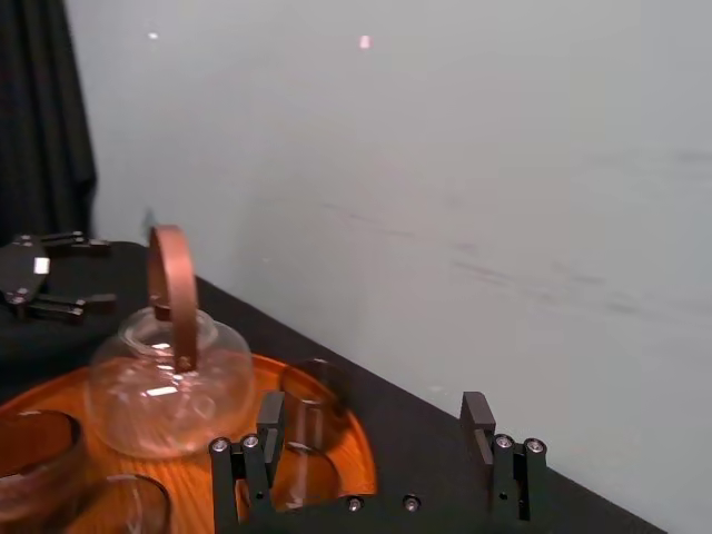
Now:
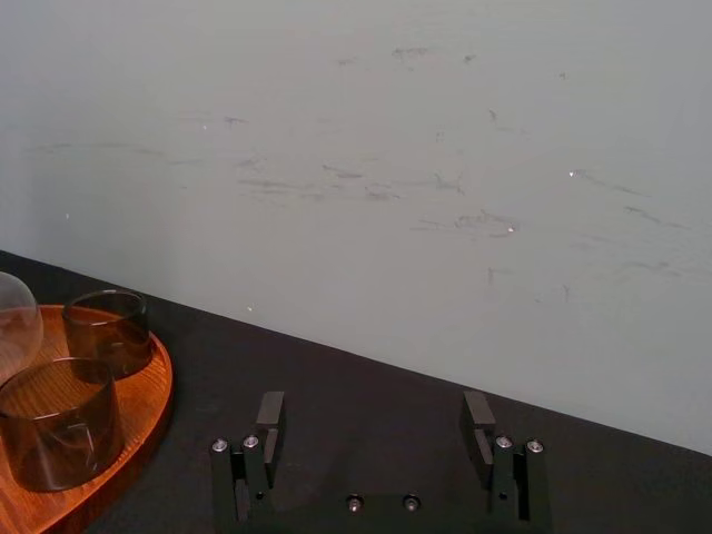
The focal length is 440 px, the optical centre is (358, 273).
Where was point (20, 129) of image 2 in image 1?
[246, 179]
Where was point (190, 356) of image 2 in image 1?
[385, 437]
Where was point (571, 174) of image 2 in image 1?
out of view
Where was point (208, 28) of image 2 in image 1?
[452, 108]
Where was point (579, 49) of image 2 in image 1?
out of view
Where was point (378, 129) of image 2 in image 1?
[645, 236]
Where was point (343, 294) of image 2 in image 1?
[558, 402]
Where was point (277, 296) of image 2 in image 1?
[475, 384]
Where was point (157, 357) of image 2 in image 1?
[356, 434]
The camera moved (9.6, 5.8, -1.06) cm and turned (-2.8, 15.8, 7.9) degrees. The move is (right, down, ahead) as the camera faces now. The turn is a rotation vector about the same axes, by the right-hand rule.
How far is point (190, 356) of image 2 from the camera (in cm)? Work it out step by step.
Match in image 1: (385, 437)
Lens distortion: small
Corrected for the turn = (385, 437) rotated by (2.8, -15.8, -7.9) degrees = (284, 418)
Shift in x = 284 - 190 = 94 px
Pixels from centre = 284 - 358 = -74 px
Depth = (focal length * move right - pixels from centre * move ahead) / shift = (440 * 9.6 - (-74) * (-1.06)) / 94 = (4224 - 78.44) / 94 = 4145.56 / 94 = 44.1 cm
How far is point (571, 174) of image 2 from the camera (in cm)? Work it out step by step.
Match in image 1: out of view, so can't triangulate
Depth: about 33.8 cm
